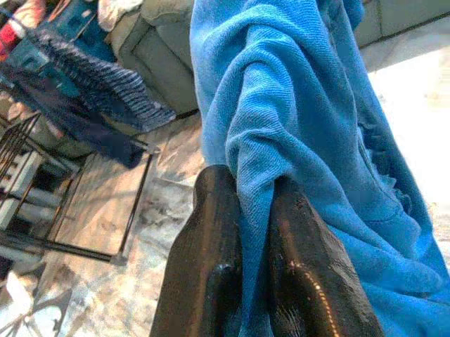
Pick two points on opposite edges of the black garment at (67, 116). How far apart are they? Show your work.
Actual size: about 9.4 cm
Edges: (60, 127), (78, 99)
Apparent size = sqrt((78 - 60)^2 + (127 - 99)^2) = 33 px
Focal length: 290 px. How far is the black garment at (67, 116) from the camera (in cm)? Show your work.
Depth = focal length * actual size / apparent size = 290 * 9.4 / 33 = 82.6 cm
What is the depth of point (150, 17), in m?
1.009
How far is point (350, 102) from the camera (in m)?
0.109
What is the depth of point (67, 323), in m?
1.225
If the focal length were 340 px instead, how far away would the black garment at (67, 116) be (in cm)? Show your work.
Depth = focal length * actual size / apparent size = 340 * 9.4 / 33 = 96.8 cm
